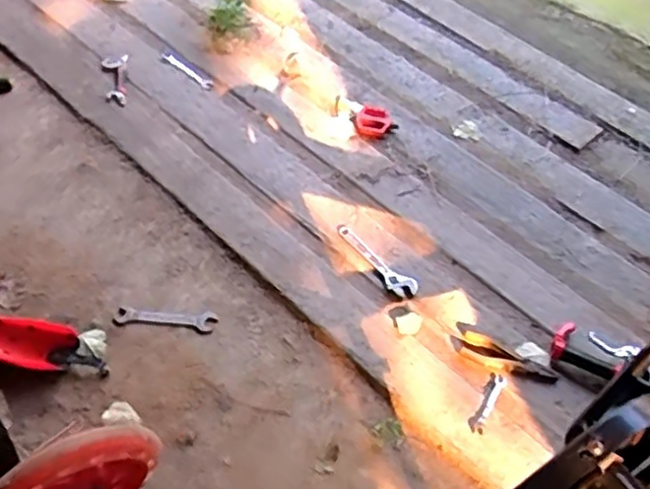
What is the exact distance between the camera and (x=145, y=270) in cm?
125.9

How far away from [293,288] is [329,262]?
9.3 cm

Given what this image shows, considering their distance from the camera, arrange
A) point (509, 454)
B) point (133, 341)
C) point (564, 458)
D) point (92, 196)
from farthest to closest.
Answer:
1. point (92, 196)
2. point (133, 341)
3. point (509, 454)
4. point (564, 458)

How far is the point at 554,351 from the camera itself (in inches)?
45.17

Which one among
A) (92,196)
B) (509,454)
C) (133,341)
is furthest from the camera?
(92,196)

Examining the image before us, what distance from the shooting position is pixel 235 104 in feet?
4.99

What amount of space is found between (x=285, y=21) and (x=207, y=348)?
37.63 inches

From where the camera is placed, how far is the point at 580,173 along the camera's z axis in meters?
1.42

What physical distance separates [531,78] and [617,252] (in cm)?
52.2

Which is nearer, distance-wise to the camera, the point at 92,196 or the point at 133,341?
the point at 133,341

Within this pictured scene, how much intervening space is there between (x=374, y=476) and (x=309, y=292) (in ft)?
1.11

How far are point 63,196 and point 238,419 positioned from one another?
0.60m

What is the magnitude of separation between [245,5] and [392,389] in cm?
109.8

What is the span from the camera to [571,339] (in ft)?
3.80

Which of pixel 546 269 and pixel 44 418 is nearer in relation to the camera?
pixel 44 418

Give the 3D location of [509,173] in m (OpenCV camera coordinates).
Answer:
(0.395, -0.153, 1.422)

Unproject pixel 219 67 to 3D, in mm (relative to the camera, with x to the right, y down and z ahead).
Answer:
(-254, -425, 1596)

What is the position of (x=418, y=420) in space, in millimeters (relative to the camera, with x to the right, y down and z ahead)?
(151, 286, 1079)

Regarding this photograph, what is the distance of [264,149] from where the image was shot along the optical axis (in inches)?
57.10

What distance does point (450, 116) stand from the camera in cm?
152.0

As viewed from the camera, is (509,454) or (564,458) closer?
(564,458)

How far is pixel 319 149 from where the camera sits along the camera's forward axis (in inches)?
56.83

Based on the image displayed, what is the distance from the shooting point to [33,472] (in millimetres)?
364
